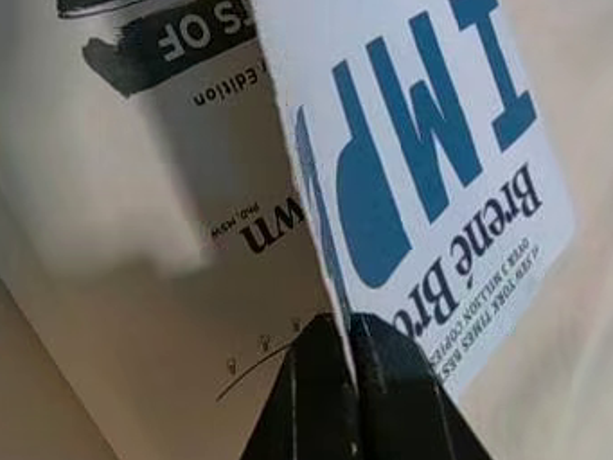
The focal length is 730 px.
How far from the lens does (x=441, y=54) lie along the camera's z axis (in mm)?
147

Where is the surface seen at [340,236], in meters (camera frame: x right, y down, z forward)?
(0.005, 0.001, 0.112)

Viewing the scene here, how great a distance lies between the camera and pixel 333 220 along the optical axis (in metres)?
0.111

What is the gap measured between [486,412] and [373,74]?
0.083 m

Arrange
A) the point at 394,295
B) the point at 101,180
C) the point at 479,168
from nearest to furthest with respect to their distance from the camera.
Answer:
the point at 101,180, the point at 394,295, the point at 479,168

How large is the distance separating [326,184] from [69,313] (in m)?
0.042

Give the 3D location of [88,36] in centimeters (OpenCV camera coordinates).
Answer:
(-3.0, -2.7, 10.2)

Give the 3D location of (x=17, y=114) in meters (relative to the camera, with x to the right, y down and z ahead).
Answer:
(-0.038, -0.015, 0.096)

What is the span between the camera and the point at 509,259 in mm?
154

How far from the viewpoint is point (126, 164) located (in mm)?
103

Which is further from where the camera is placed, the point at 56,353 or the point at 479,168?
the point at 479,168

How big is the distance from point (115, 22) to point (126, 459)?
6.4 centimetres

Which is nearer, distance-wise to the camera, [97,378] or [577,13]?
[97,378]

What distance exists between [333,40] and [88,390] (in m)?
0.067

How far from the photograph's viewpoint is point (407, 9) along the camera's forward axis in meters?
0.140

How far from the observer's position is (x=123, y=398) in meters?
0.104

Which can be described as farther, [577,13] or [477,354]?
[577,13]

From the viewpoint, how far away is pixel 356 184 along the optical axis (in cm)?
11.9

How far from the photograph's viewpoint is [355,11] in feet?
0.415

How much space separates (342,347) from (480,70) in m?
0.087

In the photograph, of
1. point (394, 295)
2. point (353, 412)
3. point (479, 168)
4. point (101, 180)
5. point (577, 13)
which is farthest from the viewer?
point (577, 13)

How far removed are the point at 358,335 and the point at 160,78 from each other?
47 mm

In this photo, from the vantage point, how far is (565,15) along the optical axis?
8.08 inches
